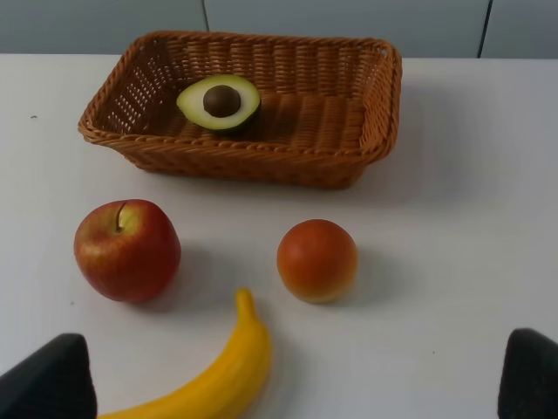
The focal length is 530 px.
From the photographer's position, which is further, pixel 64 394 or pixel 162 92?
pixel 162 92

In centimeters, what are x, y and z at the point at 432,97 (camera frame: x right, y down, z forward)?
(17.4, -13.0, 61.3)

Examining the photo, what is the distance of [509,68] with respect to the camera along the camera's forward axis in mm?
641

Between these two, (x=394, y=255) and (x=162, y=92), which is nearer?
(x=394, y=255)

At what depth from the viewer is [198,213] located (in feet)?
1.667

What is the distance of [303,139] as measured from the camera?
56.4cm

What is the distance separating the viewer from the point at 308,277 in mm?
408

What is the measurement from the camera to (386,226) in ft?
1.596

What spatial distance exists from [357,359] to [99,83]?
0.473 meters

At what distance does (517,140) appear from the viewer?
556mm

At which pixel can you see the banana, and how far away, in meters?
(214, 374), 0.359 meters

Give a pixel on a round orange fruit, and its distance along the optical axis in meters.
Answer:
[318, 259], 0.403 meters

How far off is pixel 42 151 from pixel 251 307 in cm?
32.6

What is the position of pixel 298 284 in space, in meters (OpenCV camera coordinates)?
(0.014, 0.057, 0.415)

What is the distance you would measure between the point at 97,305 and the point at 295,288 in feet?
0.546

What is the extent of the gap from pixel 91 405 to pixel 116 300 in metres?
0.312

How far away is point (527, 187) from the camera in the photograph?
510 mm

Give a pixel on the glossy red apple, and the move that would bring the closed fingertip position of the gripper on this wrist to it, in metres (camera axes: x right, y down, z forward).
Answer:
(128, 250), offset (-0.115, 0.000, 0.274)

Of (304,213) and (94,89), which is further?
(94,89)

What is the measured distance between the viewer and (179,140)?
477 millimetres
